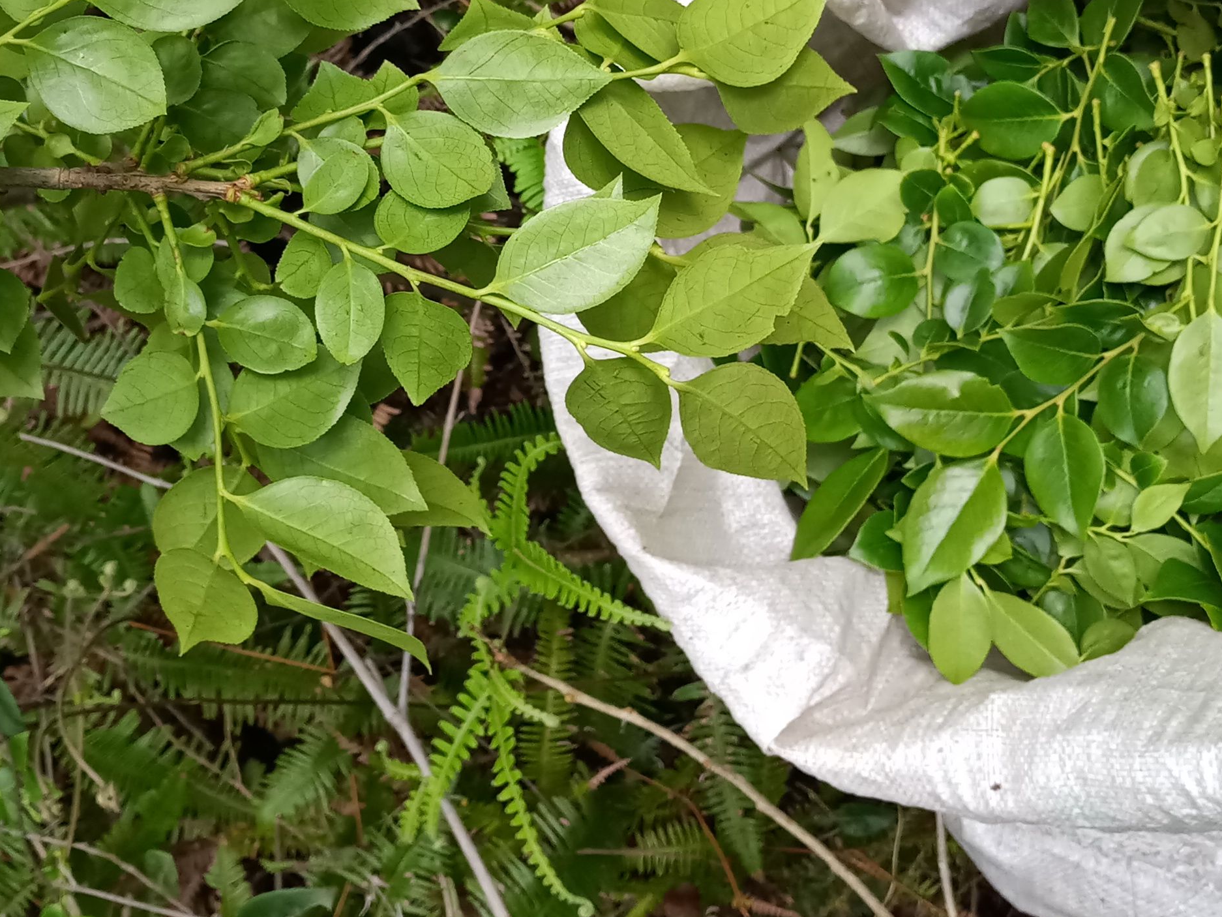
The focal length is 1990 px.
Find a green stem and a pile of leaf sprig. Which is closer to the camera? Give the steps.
Green stem: at (465, 289), depth ≈ 52.6 cm
Pile of leaf sprig: at (1149, 323), depth ≈ 80.4 cm
Depths: 52.6 < 80.4
Closer: green stem
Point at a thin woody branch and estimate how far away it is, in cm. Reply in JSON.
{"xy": [6, 177], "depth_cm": 53.4}
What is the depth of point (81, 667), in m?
1.049
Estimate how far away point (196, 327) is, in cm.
54.0
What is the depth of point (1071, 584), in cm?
84.4
